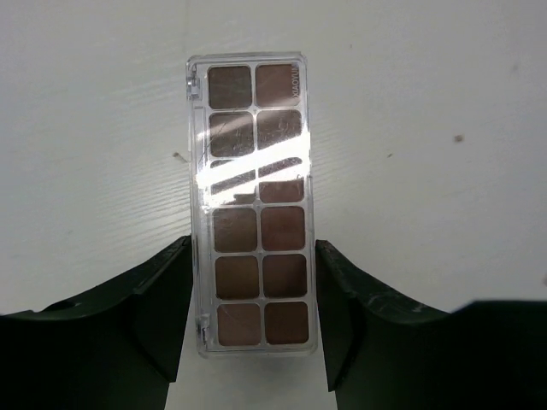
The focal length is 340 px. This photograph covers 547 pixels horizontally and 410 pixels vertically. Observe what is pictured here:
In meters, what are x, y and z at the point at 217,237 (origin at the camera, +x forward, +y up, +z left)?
(0.148, -0.013, 0.022)

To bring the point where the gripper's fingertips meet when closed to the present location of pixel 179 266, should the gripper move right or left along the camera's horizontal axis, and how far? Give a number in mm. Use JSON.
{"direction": "left", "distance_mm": 26}

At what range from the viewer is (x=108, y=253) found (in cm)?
22.6

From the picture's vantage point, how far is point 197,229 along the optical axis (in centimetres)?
14.9

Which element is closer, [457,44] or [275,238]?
[275,238]

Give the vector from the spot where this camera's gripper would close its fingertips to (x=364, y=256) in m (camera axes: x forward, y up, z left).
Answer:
(0.089, -0.018, -0.075)

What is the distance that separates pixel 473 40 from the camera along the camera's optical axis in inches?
9.95

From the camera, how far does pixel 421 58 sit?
9.79 inches

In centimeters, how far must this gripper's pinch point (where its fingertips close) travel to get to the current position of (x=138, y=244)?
11.3

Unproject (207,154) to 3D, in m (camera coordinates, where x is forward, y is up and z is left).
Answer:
(0.148, 0.024, 0.026)

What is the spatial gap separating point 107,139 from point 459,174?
0.833 ft

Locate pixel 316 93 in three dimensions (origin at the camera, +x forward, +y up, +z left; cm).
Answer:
(24.1, 8.3, -3.6)

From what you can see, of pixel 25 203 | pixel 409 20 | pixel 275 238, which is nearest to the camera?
pixel 275 238

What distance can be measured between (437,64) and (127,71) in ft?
0.741

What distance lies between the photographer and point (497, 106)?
25.2 centimetres

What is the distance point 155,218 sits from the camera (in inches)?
9.01

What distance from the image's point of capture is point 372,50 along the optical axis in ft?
0.807

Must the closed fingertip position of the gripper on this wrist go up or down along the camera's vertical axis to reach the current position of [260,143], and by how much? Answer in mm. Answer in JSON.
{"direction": "up", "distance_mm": 45}

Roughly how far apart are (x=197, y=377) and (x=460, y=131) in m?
0.259

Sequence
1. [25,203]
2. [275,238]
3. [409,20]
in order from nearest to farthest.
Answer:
[275,238] < [25,203] < [409,20]

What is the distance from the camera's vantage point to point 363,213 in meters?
0.240

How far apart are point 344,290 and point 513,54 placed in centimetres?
27.4

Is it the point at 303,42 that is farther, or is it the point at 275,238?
the point at 303,42

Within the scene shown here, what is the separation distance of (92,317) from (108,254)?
0.586 feet

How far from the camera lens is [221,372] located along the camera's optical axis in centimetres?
22.7

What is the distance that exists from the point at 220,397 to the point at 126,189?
15.6 centimetres
